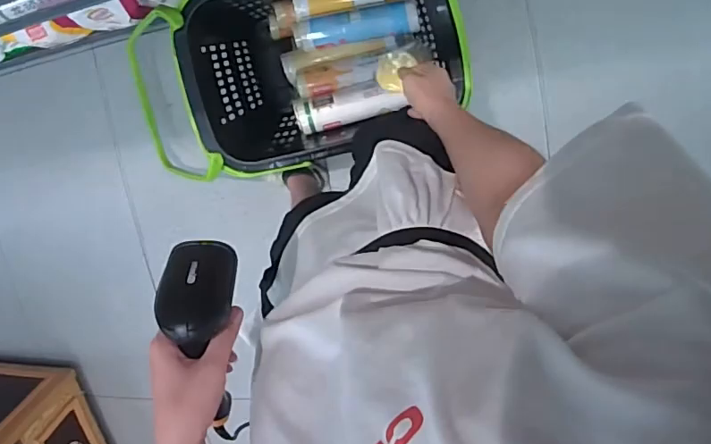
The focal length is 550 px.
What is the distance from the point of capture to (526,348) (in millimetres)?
242

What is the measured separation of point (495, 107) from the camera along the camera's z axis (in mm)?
1413

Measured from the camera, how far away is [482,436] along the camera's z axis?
0.214 metres

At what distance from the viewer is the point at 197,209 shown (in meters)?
1.497

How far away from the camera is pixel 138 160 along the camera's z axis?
149.7 cm

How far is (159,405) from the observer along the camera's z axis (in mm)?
399

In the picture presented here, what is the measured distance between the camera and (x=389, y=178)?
52.9 cm

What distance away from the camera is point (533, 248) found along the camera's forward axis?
0.303 metres

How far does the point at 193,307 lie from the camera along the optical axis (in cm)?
42.9

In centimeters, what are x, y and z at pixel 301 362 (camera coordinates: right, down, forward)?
(-3.9, 10.9, 40.9)
